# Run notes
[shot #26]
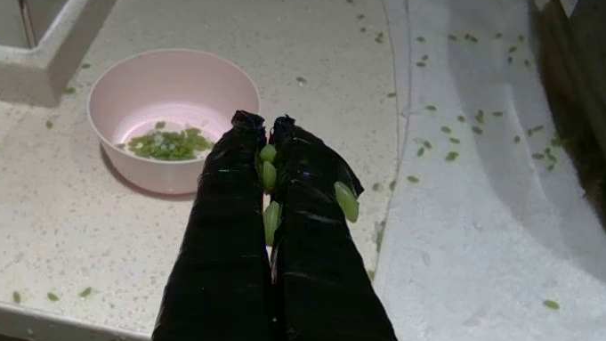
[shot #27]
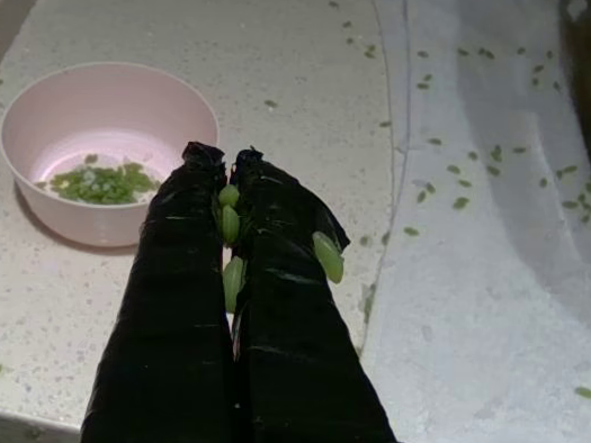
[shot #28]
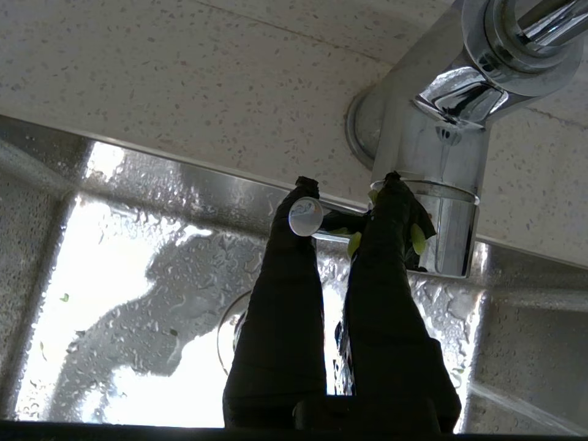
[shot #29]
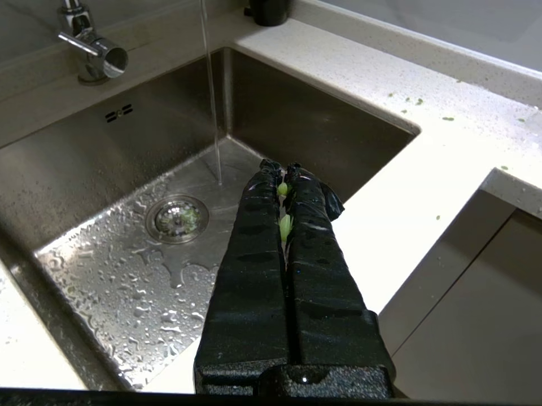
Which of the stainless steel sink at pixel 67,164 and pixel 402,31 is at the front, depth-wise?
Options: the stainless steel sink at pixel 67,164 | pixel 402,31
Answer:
the stainless steel sink at pixel 67,164
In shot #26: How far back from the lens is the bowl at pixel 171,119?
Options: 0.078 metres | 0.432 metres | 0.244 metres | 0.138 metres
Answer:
0.432 metres
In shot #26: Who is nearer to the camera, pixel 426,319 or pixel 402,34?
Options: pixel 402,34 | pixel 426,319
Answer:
pixel 426,319
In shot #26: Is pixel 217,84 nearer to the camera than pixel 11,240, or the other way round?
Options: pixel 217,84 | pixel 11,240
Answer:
pixel 11,240
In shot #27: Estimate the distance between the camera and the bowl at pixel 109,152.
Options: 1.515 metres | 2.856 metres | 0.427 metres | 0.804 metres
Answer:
0.427 metres
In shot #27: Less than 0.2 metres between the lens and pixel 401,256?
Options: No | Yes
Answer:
No
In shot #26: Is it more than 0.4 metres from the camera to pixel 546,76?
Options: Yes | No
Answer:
Yes
